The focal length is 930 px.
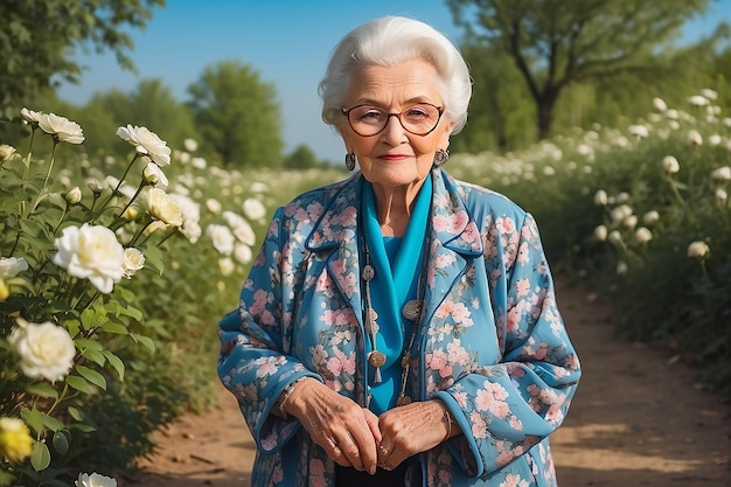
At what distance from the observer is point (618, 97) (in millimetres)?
34000

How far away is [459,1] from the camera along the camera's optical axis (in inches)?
1351

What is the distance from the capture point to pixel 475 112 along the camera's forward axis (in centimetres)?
3966

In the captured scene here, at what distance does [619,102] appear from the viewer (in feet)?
112

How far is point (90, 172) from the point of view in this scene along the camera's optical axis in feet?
23.0

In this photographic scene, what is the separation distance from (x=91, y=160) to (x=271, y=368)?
8.28 metres

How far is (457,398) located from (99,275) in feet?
2.87

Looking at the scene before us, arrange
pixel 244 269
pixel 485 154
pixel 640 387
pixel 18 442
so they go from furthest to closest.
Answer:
1. pixel 485 154
2. pixel 244 269
3. pixel 640 387
4. pixel 18 442

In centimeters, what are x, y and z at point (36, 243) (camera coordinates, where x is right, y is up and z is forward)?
(-88, 0, 246)

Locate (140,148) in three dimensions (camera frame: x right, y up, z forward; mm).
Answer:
(-612, 258, 2520)

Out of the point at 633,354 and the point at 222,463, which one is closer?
the point at 222,463

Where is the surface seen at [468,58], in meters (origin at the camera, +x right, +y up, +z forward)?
(4.09, 7.30, 36.59)

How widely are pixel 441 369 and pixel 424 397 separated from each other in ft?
0.26

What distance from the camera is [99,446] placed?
3.72 m

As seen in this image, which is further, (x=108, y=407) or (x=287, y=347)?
(x=108, y=407)

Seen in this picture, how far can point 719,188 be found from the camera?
6164 mm

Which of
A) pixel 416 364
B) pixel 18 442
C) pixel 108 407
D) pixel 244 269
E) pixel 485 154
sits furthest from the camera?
pixel 485 154

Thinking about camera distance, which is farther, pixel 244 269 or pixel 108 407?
pixel 244 269

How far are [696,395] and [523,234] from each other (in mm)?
3570

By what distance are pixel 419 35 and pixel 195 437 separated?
313 centimetres

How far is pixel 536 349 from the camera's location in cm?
230

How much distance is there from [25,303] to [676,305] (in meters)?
5.05

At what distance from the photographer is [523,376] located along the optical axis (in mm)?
2281
